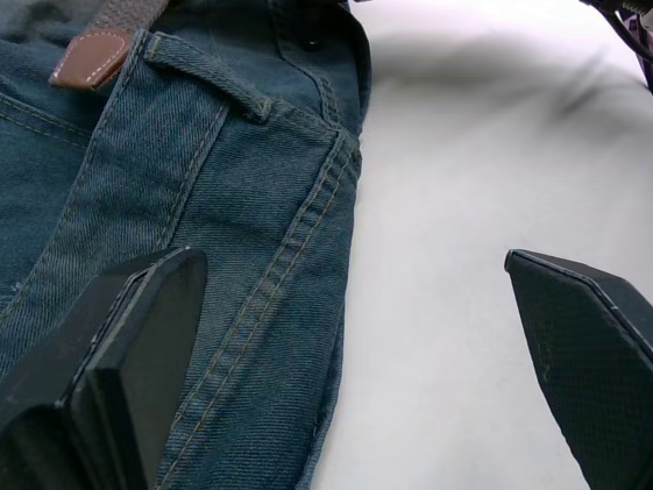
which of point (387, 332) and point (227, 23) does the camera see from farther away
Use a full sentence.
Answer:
Measured from the camera, the farther of point (387, 332) and point (227, 23) is point (227, 23).
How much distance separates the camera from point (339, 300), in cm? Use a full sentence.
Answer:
In this image, the depth of point (339, 300) is roughly 18.1 centimeters.
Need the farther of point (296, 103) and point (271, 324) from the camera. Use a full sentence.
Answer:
In this photo, of point (296, 103) and point (271, 324), the more distant one is point (296, 103).
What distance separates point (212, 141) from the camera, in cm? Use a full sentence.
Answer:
The range from the camera to point (212, 141) is 16.7 centimeters.
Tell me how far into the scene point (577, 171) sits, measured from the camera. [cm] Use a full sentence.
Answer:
In this image, the depth of point (577, 171) is roughly 27.3 centimeters.
